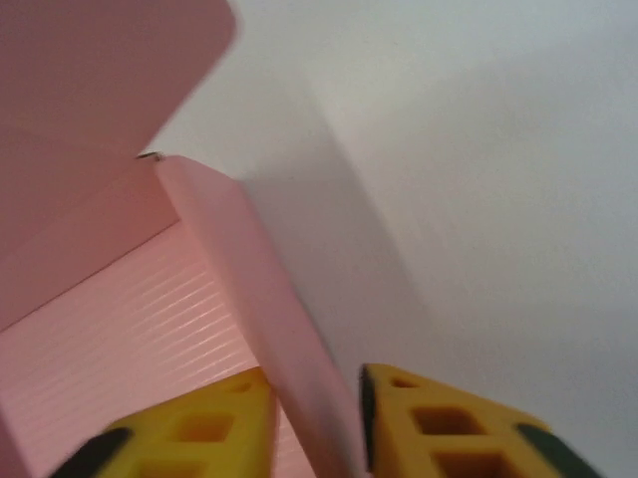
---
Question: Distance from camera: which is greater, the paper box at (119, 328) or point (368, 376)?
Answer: paper box at (119, 328)

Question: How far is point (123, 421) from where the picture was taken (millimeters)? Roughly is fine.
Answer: 68

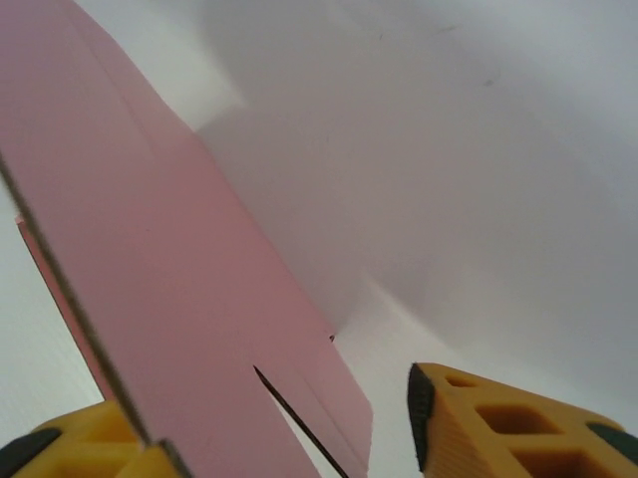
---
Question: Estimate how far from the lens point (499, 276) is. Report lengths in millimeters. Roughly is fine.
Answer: 195

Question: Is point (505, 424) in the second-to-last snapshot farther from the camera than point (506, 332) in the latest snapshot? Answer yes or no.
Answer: no

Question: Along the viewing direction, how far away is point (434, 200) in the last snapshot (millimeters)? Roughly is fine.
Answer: 206

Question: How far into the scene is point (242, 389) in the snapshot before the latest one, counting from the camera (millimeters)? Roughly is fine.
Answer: 79

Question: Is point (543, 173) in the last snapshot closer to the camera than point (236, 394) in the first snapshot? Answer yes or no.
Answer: no

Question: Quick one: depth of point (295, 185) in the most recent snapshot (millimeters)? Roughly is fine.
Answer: 221

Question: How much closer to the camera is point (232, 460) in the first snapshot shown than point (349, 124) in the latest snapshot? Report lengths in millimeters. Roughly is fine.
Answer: 164

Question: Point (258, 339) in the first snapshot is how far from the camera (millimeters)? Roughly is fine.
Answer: 82

